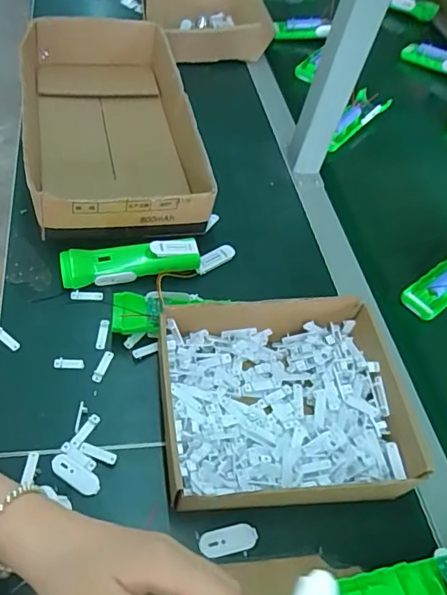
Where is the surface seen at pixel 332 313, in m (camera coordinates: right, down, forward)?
(0.102, 0.016, 0.529)

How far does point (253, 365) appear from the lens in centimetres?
52.5

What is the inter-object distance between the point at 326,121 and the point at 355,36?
110mm

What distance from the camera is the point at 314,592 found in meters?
0.26

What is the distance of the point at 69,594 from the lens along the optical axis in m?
0.26

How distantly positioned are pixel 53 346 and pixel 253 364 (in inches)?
8.42

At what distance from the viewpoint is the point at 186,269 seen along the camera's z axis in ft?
1.92

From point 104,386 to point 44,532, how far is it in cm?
21.6

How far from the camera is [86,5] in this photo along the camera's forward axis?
99.1 cm

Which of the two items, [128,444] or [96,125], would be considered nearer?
[128,444]

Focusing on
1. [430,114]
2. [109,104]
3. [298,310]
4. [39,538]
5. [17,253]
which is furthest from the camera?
[430,114]

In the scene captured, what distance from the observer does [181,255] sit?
0.57 m

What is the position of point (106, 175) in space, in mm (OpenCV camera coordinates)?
(-209, -210, 820)

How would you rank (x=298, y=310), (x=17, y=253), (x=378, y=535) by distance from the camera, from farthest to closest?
(x=17, y=253) > (x=298, y=310) > (x=378, y=535)

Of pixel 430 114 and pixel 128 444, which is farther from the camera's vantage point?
pixel 430 114

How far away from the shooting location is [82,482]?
1.419ft

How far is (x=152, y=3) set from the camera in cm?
92.8

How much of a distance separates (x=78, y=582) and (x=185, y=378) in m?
0.24

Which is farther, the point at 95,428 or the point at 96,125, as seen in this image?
the point at 96,125

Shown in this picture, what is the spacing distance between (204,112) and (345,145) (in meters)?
0.25

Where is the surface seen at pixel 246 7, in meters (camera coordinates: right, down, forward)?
(0.033, -0.573, 0.991)

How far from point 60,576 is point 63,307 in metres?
0.32

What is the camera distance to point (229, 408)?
489 mm
